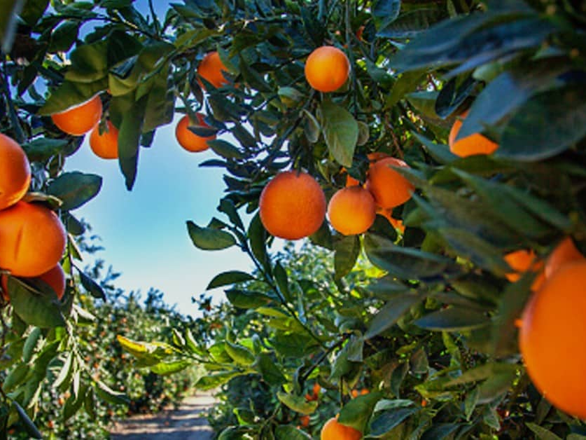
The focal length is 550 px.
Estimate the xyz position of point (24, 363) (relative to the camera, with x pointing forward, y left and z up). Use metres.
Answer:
(1.17, 0.59, -0.31)

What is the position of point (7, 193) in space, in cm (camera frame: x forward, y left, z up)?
(72, 38, 4)

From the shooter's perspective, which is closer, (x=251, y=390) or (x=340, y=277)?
(x=340, y=277)

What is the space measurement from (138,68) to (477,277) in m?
0.58

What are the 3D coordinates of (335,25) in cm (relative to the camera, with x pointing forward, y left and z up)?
(126, -10, 44)

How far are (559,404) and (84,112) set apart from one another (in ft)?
2.90

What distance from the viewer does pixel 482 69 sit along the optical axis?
0.47 meters

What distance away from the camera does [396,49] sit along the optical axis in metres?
1.13

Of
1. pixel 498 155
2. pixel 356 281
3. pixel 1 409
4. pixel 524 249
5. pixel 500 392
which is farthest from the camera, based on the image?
pixel 356 281

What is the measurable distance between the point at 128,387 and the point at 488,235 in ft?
29.6

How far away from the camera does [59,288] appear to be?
3.03ft

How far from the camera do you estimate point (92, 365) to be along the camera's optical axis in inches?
268

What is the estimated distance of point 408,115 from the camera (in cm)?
121

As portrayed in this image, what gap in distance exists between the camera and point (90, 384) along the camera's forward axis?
1.36 m

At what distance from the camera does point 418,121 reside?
1300mm

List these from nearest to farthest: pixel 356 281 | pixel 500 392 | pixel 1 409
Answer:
1. pixel 500 392
2. pixel 1 409
3. pixel 356 281

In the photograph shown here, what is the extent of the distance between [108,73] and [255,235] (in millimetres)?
511

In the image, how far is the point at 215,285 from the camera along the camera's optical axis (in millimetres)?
1154

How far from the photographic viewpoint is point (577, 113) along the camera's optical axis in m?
0.36

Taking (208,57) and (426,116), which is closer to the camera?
(426,116)

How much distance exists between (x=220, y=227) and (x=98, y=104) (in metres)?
0.36

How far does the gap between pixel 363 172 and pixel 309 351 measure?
1.44ft

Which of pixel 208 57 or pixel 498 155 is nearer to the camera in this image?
pixel 498 155
